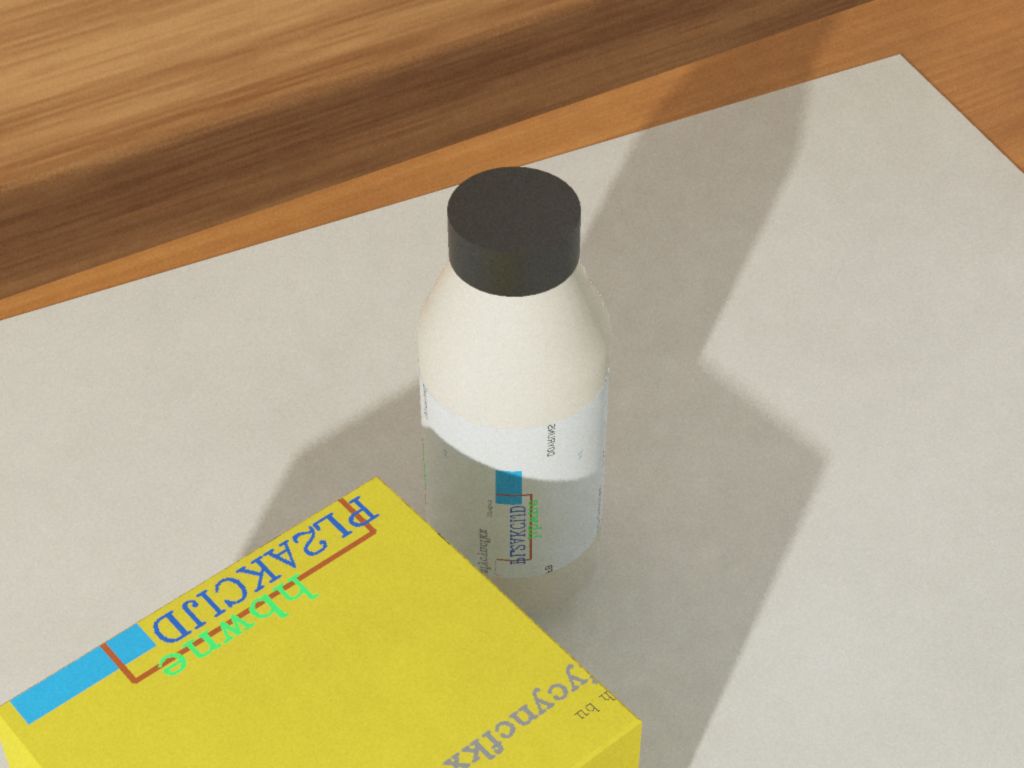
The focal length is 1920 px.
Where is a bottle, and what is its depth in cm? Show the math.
Location: (516, 388)
Endpoints: (420, 390), (607, 390)
Apparent size = 607 - 420 = 187 px
Physical size: about 4.4 cm
Distance = focal length * physical size / apparent size = 1920 * 4.4 / 187 = 45.2 cm
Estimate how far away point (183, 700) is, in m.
0.389
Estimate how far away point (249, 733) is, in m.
0.383
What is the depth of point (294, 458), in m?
0.534
